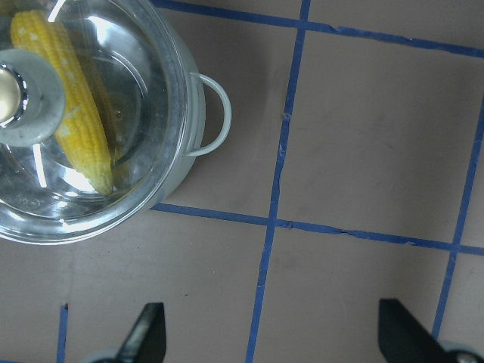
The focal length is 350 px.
Before approaching the corn located at (75, 140), the arm must first move 0.172 m to the left and 0.081 m up.
In the tool frame, the up-or-down offset from the tool line to the lid located at (120, 205) is 0.025 m up.
The left/right displacement of the lid located at (120, 205) relative to the tool tip is 0.119 m to the left.
Looking down the gripper's axis, the fingertips are behind the corn located at (75, 140) by 0.180 m.
